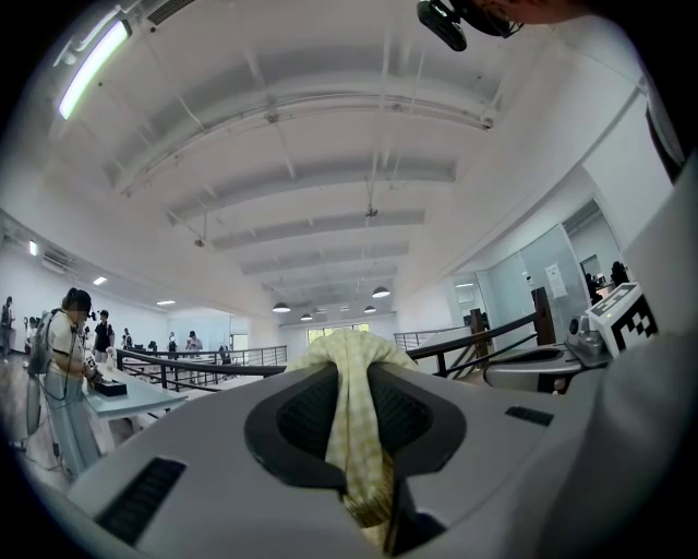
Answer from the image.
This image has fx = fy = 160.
1. quick q: the surface at (244, 142) under 1 m from the cam? Reply YES or NO.
NO
2. What's the depth of the surface at (371, 245) in this frame? A rough figure will do.
I'd say 5.0 m.
3. Report the depth value at the surface at (417, 246). A rough figure will do.
Close to 4.8 m.
